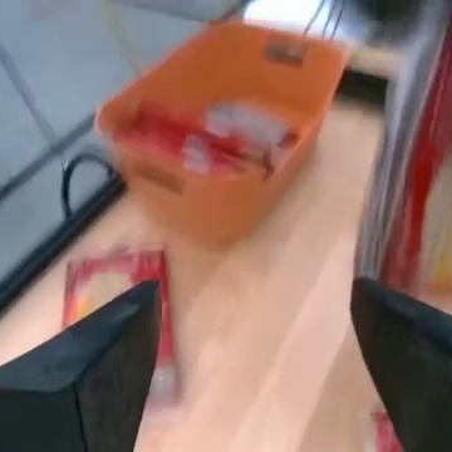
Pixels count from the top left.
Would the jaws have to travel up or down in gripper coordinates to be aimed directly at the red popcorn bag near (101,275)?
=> Down
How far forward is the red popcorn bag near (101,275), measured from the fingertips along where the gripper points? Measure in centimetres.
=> 26.9 cm
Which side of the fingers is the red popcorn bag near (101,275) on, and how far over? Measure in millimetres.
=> Left 135 mm
